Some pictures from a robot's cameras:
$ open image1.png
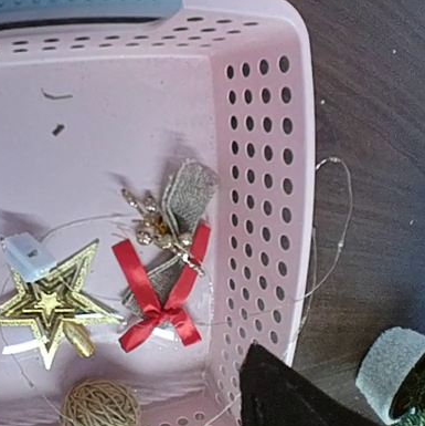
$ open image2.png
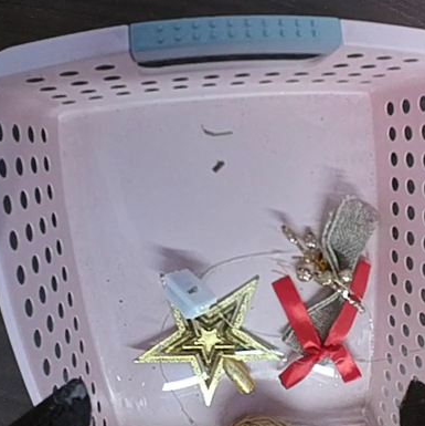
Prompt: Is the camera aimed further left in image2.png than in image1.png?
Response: Yes.

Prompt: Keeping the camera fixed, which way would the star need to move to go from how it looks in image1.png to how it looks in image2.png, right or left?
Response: Right.

